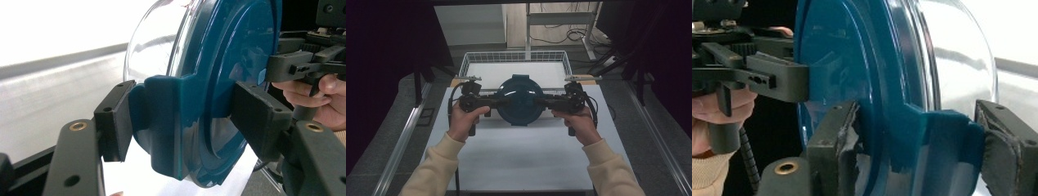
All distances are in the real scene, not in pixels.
**So how far is pixel (822, 140) from pixel (976, 133)?**
4.6 centimeters.

**Please tell me whether pixel (747, 111) or pixel (869, 186) is farther from the camera.**
Pixel (747, 111).

**I want to know how far pixel (976, 133) is from the camera.**
7.9 centimeters.

